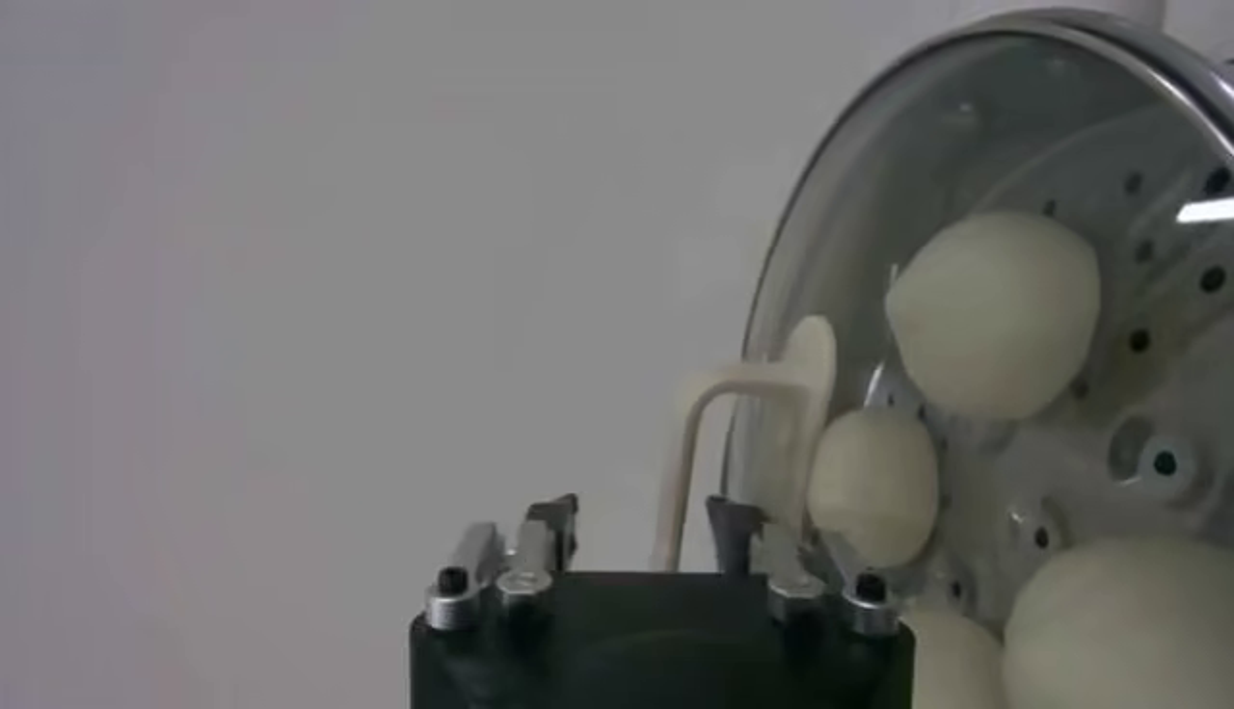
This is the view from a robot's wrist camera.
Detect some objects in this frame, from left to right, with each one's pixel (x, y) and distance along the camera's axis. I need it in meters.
1. white steamed bun: [872, 484], 0.259 m
2. white steamed bun: [957, 663], 0.205 m
3. white steamed bun: [997, 313], 0.197 m
4. white steamed bun: [1148, 623], 0.141 m

